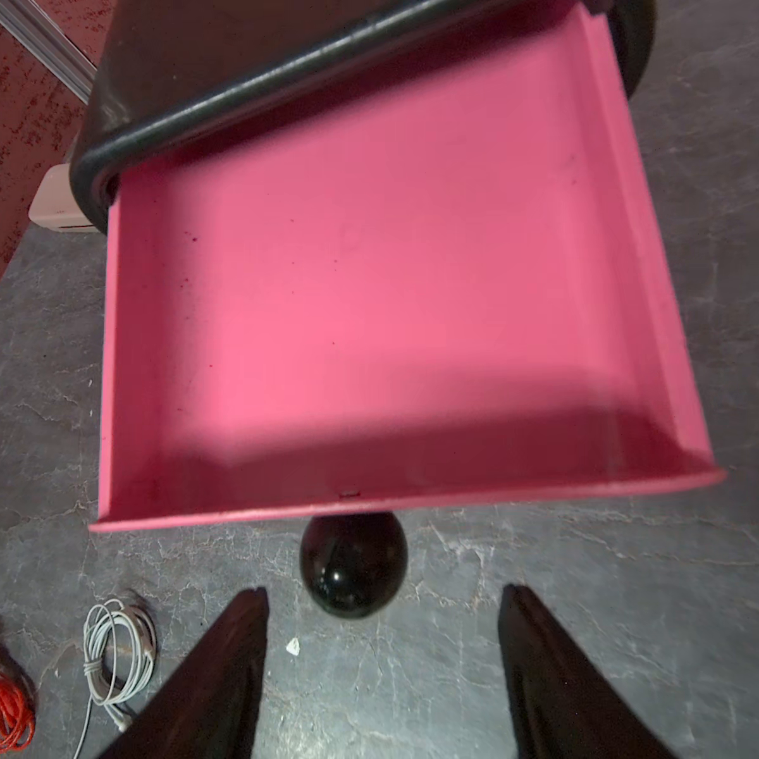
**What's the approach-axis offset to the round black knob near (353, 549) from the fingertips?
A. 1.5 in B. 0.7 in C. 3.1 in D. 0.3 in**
B

